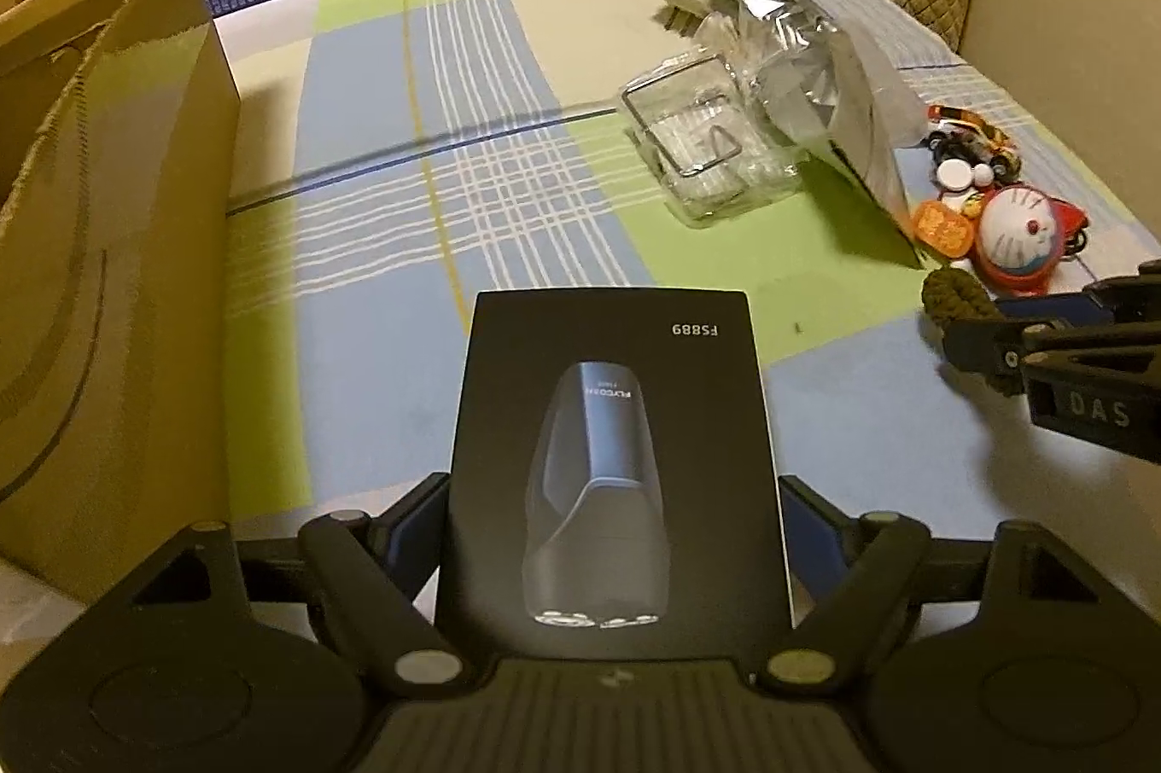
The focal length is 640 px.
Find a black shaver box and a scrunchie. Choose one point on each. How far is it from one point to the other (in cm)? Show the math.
Black shaver box: at (612, 438), depth ≈ 14.4 cm
Scrunchie: at (961, 294), depth ≈ 21.1 cm
Gap in the image plane ≈ 13.4 cm
Depth gap = 21.1 - 14.4 = 6.7 cm
Distance = √(gap in the image plane² + depth gap²) = √(13.4² + 6.7²) = 15.0 cm
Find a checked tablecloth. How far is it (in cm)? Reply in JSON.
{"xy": [429, 130], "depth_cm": 31.8}
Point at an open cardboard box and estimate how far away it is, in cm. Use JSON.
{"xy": [78, 260], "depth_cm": 12.4}
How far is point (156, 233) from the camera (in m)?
0.18
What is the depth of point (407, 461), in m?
0.21
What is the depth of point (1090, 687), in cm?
4.5
